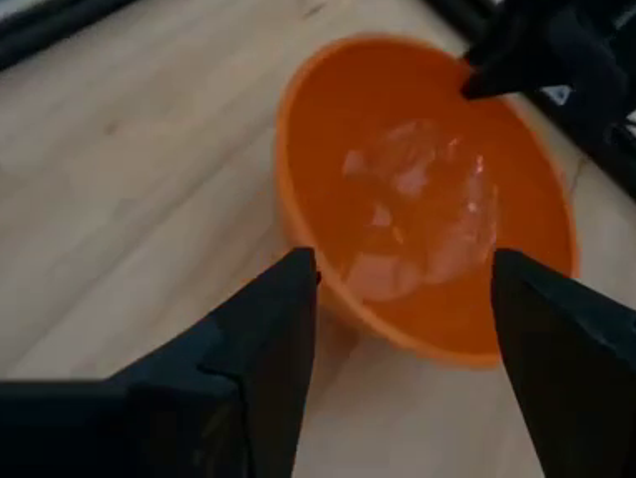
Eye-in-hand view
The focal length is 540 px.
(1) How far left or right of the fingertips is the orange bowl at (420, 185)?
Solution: 1.1 in to the right
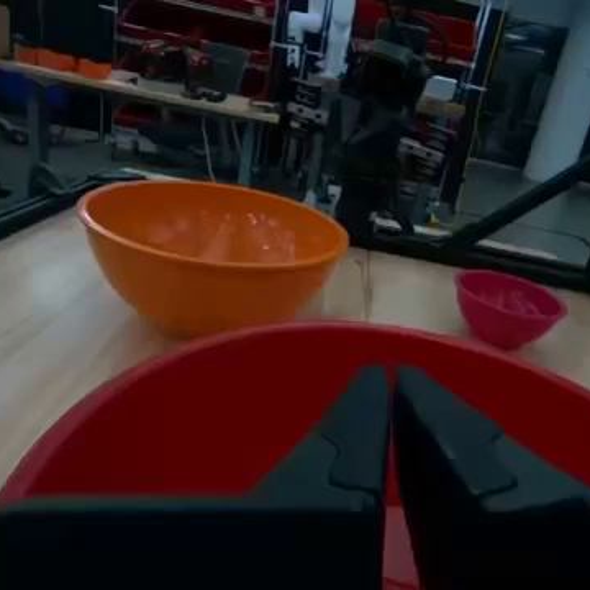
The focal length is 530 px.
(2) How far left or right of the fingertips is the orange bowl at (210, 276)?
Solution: 4.3 in to the left
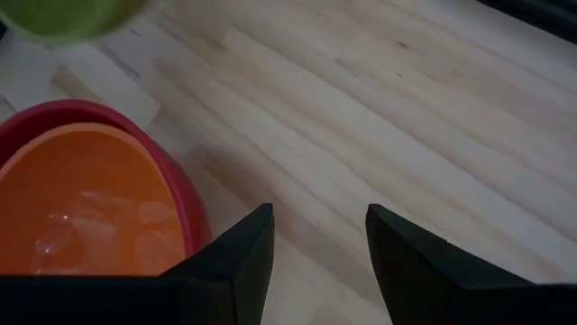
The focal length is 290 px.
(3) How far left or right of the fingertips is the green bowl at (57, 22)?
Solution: 10.1 in to the left
